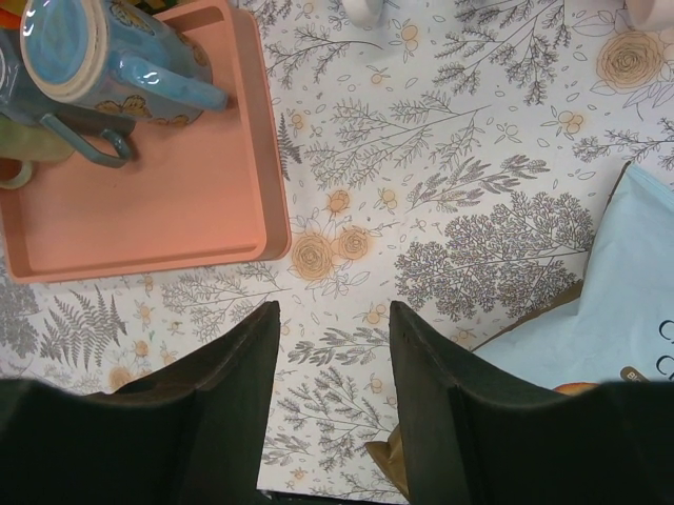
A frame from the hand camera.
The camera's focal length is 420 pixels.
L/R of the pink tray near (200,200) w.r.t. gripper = left
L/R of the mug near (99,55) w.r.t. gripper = left
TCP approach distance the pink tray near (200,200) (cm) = 21.4
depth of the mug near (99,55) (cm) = 27.3
